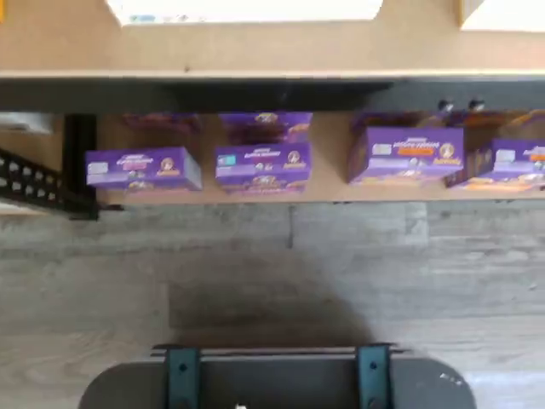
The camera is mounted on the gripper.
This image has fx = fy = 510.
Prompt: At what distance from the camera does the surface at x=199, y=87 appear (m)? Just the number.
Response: 0.306

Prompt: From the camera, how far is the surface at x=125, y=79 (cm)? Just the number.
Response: 29.6

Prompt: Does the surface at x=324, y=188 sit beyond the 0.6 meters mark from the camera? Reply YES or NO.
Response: YES

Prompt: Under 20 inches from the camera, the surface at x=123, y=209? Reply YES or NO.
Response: NO

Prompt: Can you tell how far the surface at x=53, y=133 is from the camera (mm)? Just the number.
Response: 915

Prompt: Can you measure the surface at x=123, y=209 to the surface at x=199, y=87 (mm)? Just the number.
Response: 733

